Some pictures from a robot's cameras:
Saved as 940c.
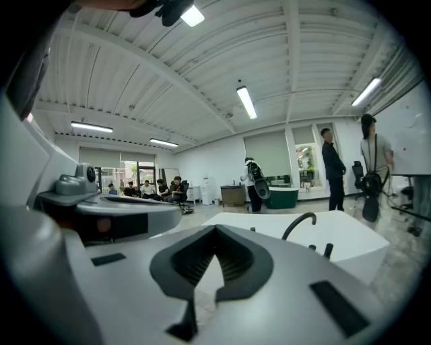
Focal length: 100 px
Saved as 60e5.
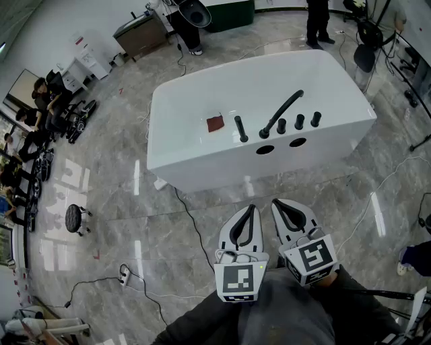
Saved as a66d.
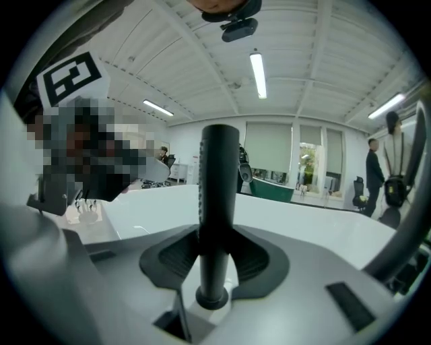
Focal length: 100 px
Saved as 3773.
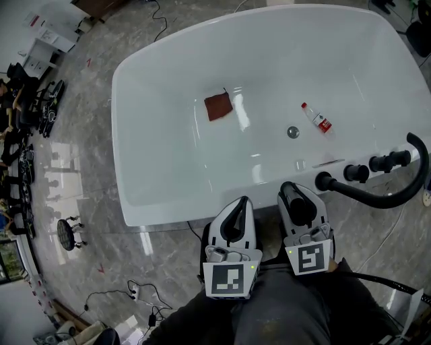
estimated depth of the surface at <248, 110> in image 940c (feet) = 6.9
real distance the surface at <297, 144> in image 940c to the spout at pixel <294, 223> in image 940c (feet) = 12.2
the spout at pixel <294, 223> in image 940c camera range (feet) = 1.1
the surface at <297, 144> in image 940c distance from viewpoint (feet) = 9.4
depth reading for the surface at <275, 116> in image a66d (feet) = 9.3
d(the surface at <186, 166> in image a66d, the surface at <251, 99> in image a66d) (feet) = 11.0
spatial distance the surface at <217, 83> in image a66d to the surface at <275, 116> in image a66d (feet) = 7.0
